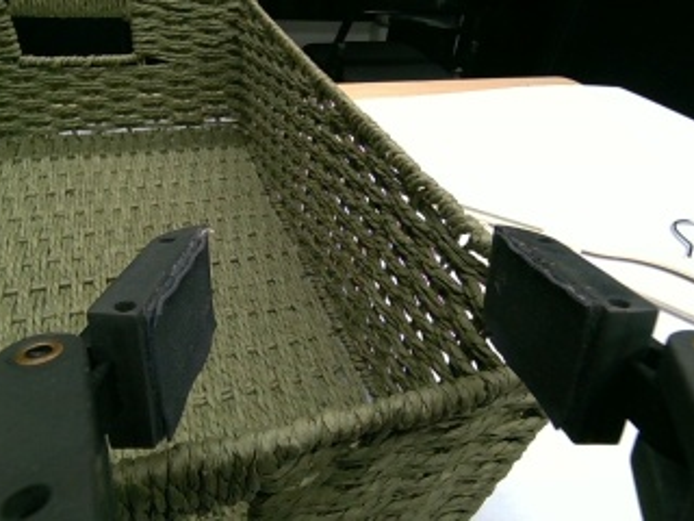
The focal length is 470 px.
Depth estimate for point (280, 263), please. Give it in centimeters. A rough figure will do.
Around 30 cm.

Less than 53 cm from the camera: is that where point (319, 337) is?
Yes.

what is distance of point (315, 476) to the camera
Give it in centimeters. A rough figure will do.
Maybe 10 cm.

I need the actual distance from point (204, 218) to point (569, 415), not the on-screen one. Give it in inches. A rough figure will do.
Somewhere around 11 in.

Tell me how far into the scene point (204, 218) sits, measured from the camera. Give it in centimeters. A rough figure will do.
About 33 cm from the camera.

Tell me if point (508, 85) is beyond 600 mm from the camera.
Yes.

